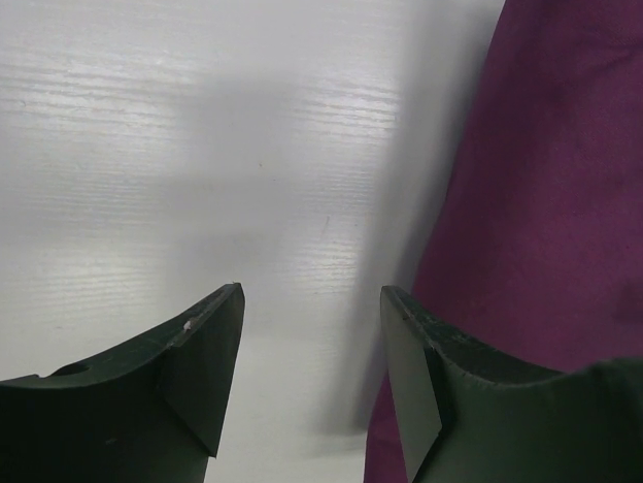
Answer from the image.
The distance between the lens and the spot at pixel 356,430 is 0.269 m.
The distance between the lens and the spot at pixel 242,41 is 0.185 m.
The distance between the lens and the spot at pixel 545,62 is 0.164 m.
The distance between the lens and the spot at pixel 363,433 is 0.272 m.
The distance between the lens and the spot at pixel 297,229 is 0.221 m.
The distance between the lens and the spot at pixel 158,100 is 0.183 m.
